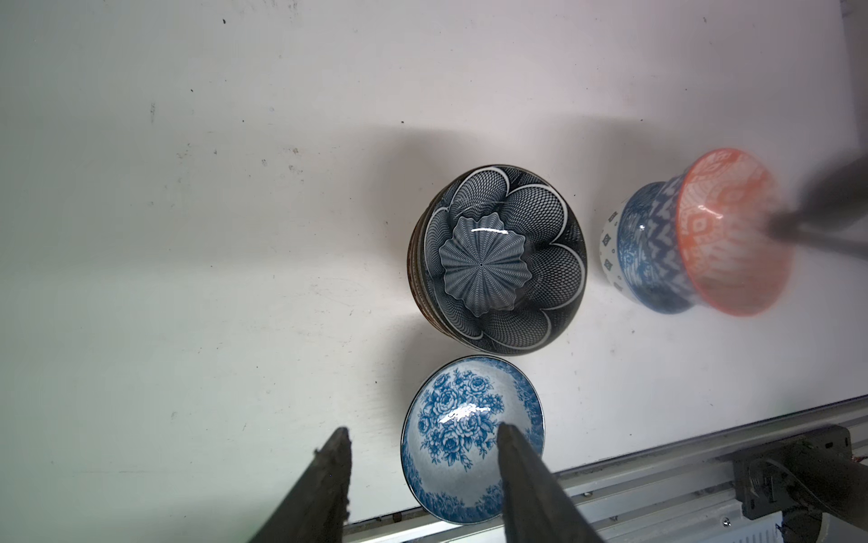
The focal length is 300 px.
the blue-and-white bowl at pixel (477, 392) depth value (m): 0.28
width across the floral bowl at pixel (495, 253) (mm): 116
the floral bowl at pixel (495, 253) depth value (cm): 24
